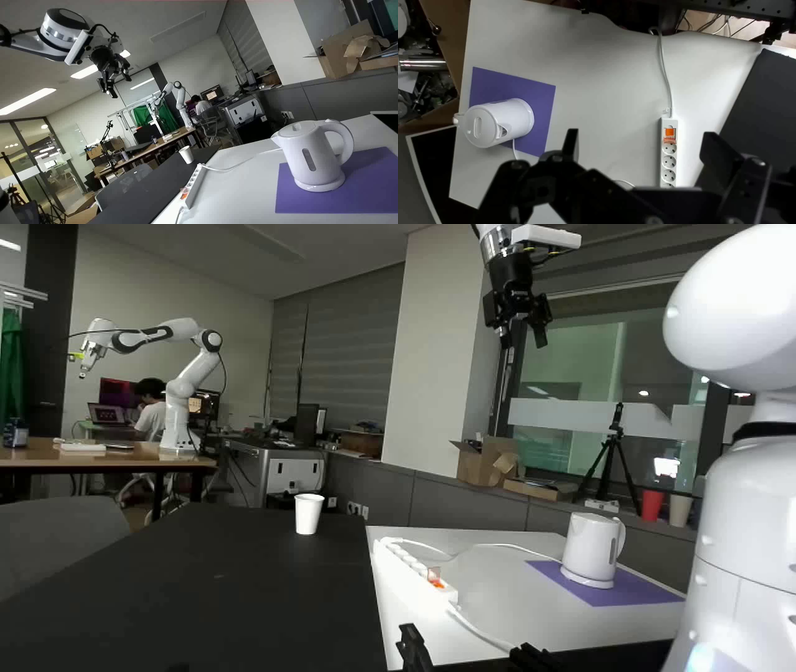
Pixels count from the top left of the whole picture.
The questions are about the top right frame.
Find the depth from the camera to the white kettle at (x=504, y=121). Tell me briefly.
25.3in.
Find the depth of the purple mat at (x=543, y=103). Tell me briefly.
30.5in.
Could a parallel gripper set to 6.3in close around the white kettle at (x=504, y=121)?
Yes.
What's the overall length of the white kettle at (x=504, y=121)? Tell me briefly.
Around 8.5in, longest side.
